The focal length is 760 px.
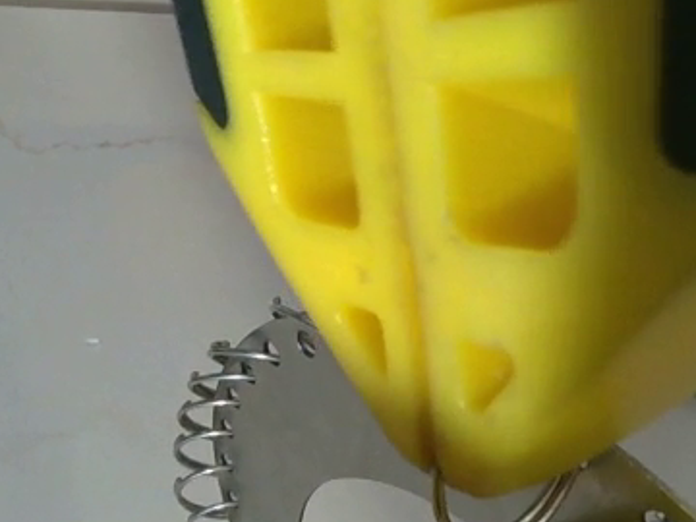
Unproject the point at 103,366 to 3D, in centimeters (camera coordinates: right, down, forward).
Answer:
(-9.8, 4.3, 31.3)

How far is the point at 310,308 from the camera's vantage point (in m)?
0.06

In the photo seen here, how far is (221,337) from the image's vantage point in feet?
1.11

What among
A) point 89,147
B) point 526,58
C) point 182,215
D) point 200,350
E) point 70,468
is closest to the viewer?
point 526,58

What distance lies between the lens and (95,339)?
32.5 cm

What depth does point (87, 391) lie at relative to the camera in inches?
11.86

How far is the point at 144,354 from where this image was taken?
321mm

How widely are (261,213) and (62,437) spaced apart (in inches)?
9.81

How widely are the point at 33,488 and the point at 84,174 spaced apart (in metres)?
0.20

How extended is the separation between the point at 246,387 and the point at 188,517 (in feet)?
0.51

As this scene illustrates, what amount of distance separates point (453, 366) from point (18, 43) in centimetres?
55.1

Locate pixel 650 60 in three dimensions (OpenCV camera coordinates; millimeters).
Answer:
(13, -9, 33)

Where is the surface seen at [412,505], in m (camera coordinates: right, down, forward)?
(0.024, 0.092, 0.279)

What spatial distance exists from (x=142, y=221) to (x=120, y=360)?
0.329 feet

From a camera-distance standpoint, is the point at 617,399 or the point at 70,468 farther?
the point at 70,468

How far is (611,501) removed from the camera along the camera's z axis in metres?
0.08

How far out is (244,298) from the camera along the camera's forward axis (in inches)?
14.18

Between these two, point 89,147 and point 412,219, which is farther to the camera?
point 89,147

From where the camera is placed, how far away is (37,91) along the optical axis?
0.49 meters

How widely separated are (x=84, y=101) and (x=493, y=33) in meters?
0.48

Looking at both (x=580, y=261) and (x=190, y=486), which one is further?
(x=190, y=486)

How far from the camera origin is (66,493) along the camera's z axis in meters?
0.26

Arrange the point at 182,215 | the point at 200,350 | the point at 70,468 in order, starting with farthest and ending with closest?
1. the point at 182,215
2. the point at 200,350
3. the point at 70,468
